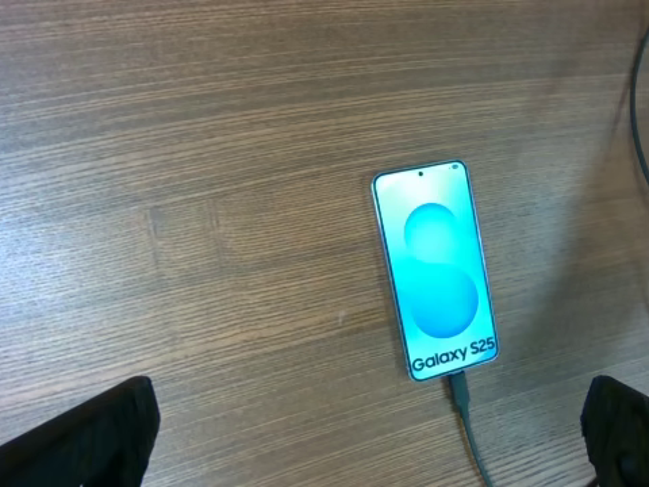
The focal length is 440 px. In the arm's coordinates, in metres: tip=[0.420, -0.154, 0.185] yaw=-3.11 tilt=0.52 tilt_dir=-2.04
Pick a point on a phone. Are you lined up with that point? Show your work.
Phone: pixel (422, 194)
Where the gripper would land: (292, 295)
Error right in the image: about 0.086 m
Error up in the image: about 0.068 m
Image right, in the arm's axes = (cos(yaw), sin(yaw)) = (cos(-3.11), sin(-3.11)) = (-1.000, -0.032)
Image up, in the arm's axes = (-sin(yaw), cos(yaw)) = (0.032, -1.000)
Move = error right * image right + error up * image up = 0.086 * (-1.000, -0.032) + 0.068 * (0.032, -1.000) = (-0.084, -0.071) m
Target = tip + move = (0.420, -0.154) + (-0.084, -0.071) = (0.336, -0.225) m
Distance to move = sqrt((-0.084)^2 + (-0.071)^2) = 0.110 m
Lined up (within 0.02 m)? 0.110 >= 0.02, so no
